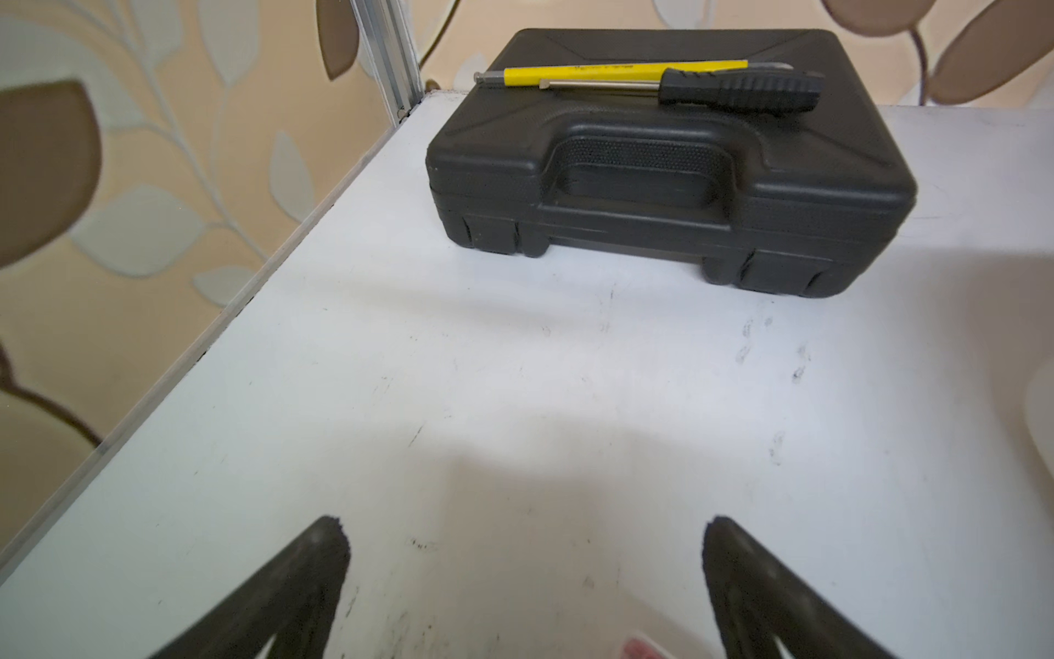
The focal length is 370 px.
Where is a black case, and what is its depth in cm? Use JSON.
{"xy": [785, 197], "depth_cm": 16.1}
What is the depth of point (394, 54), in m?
0.404
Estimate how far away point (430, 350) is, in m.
0.202
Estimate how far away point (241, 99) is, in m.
0.282
